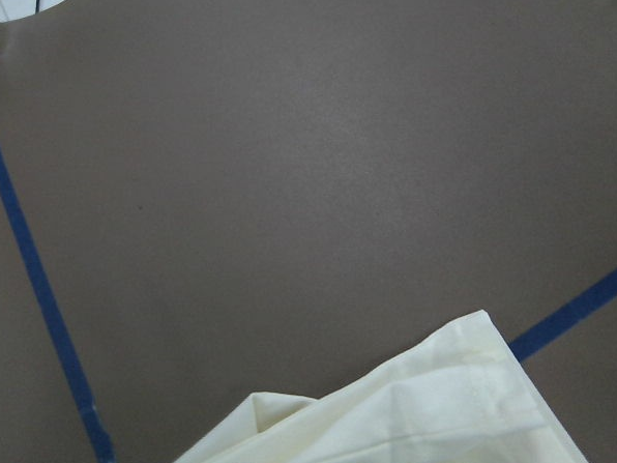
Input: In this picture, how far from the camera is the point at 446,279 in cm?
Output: 24.6cm
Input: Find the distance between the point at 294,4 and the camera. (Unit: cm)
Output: 34.0cm
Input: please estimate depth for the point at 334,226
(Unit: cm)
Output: 26.8cm
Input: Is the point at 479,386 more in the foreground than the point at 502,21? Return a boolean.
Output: True
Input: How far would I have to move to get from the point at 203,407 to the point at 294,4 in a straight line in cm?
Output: 27.2cm
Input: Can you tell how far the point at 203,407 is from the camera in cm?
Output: 24.2cm
